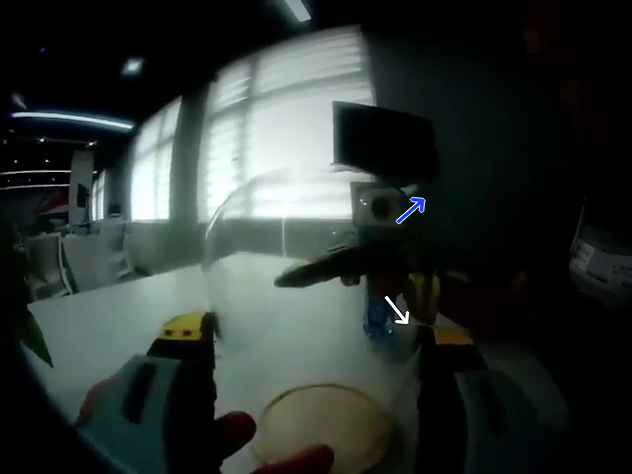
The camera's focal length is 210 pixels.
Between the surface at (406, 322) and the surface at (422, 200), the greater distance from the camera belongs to the surface at (422, 200).
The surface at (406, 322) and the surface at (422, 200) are 91.6 centimetres apart.
